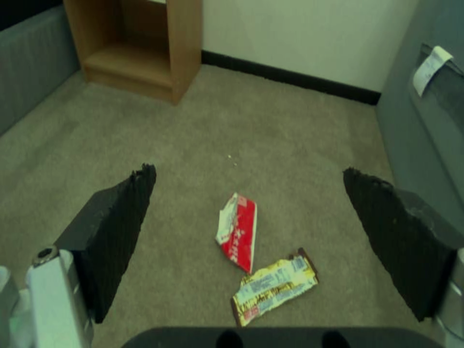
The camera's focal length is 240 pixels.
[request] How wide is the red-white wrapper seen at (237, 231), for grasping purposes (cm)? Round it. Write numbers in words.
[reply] nine centimetres
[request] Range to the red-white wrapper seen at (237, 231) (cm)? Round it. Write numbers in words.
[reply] fifty-nine centimetres
